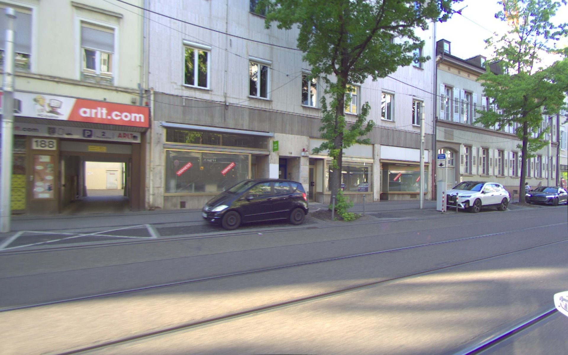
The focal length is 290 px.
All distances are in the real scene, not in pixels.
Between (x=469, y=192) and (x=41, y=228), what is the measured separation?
18.7m

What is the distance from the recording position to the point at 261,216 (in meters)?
10.7

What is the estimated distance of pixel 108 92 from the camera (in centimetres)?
1186

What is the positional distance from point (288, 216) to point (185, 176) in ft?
19.8

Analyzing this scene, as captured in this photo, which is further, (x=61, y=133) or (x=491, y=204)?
(x=491, y=204)

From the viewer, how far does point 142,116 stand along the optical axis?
10828 mm

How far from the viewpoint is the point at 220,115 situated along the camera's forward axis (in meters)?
14.2

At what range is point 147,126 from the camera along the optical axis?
41.3ft

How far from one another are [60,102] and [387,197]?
18241 millimetres

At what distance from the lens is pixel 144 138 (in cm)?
1257

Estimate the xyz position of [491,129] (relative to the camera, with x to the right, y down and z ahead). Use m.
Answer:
(19.48, -4.62, 27.67)

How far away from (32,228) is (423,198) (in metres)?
20.7

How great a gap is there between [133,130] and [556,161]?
45.8 metres

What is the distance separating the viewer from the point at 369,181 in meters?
19.6

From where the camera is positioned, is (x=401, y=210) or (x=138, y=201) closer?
(x=138, y=201)

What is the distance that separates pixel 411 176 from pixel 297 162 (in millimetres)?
11770

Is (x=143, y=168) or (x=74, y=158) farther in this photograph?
(x=74, y=158)

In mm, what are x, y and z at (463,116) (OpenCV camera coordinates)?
(15745, -5355, 25835)

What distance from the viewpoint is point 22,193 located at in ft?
36.0

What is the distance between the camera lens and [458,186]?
1695 cm

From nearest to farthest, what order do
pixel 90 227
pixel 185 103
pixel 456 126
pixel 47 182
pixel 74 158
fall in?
pixel 90 227 < pixel 47 182 < pixel 185 103 < pixel 74 158 < pixel 456 126

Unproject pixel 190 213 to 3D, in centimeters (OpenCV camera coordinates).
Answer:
(-357, 120, 1085)

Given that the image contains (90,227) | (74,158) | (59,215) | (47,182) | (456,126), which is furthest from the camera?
(456,126)
